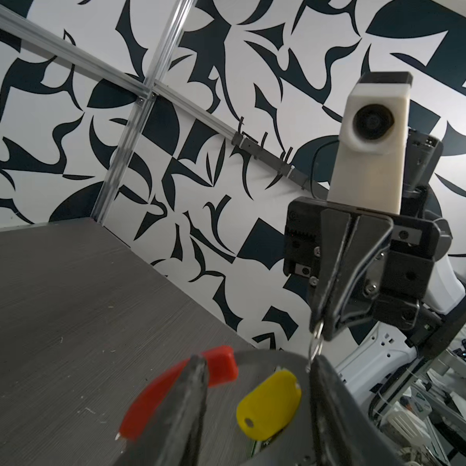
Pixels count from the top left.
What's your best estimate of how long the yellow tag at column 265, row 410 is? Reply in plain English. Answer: About 1.2 inches, I think.
